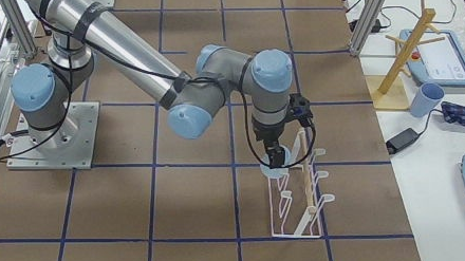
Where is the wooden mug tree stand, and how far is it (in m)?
(391, 91), 1.397 m
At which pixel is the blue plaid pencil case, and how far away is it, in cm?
(459, 115), 131.9 cm
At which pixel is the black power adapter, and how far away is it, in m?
(401, 141), 1.279 m
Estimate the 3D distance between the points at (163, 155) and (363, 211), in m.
0.598
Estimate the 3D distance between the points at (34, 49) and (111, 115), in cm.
41.3
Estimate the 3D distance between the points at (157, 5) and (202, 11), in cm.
17.9
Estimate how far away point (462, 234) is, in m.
1.143
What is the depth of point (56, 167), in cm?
117.2
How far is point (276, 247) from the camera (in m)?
1.044
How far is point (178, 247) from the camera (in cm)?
104.9
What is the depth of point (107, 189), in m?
1.140
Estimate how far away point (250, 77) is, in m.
0.764
